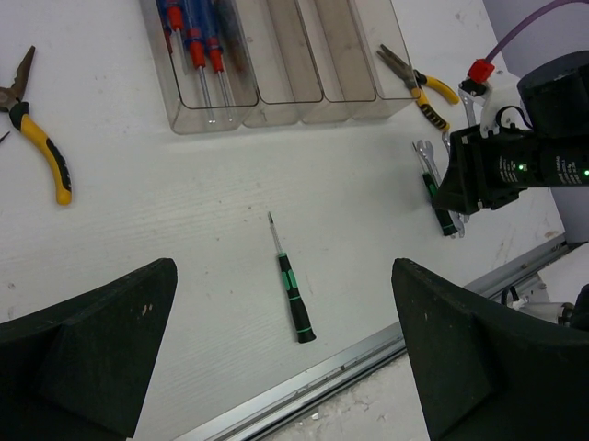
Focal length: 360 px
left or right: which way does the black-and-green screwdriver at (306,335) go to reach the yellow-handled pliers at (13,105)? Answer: left
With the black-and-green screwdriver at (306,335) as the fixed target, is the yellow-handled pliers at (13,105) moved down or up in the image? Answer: down
